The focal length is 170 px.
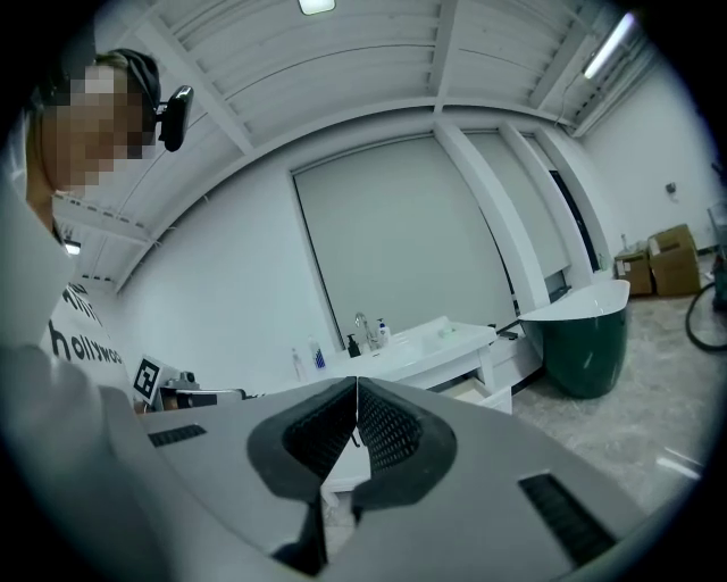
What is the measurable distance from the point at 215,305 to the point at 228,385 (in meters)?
0.731

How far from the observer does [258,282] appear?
1.195 m

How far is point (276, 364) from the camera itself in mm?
1137

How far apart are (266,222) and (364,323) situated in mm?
1113

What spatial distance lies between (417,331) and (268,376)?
1142mm

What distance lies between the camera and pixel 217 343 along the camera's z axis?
1.211 meters

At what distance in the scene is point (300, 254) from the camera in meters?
1.175

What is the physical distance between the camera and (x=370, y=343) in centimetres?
101.0

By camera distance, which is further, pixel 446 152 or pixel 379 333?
pixel 446 152

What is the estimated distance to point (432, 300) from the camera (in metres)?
1.257

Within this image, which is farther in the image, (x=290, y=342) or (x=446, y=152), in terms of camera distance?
(x=446, y=152)

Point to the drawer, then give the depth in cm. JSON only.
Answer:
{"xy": [486, 393], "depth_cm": 53.6}

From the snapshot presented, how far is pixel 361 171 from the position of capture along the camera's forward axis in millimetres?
1364

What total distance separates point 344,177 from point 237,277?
4.143ft

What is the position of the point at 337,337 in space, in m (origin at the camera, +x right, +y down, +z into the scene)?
(-0.177, 0.342, 1.249)

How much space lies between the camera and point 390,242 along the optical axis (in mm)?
1305

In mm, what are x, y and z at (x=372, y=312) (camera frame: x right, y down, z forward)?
(79, 156, 1284)
